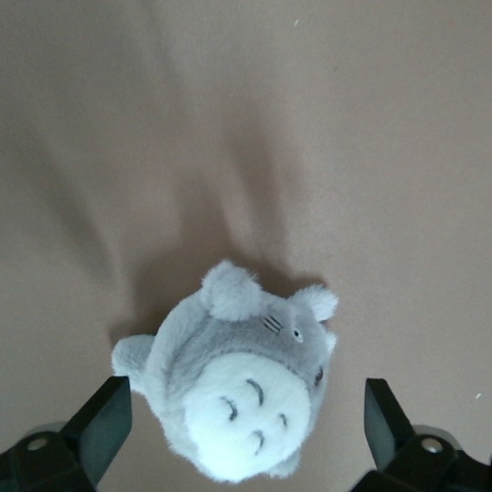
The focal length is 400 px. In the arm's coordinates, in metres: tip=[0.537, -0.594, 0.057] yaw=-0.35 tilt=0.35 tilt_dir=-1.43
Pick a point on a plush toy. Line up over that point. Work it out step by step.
Plush toy: at (232, 371)
Spot straight below the gripper: (247, 400)
Offset right in the picture ≈ -0.006 m
Offset up in the picture ≈ 0.017 m
Picture right, in the arm's axes = (cos(yaw), sin(yaw)) = (cos(-0.35), sin(-0.35)) = (0.939, -0.343)
Picture up, in the arm's axes = (-sin(yaw), cos(yaw)) = (0.343, 0.939)
Move = offset right × picture right + offset up × picture up = -0.006 × (0.939, -0.343) + 0.017 × (0.343, 0.939) = (0.000, 0.018) m
Target = tip + move = (0.537, -0.594) + (0.000, 0.018) = (0.537, -0.576) m
Distance to move = √(0.000² + 0.018²) = 0.018 m
Lined up before moving (within 0.02 m)? 0.018 < 0.02, so yes
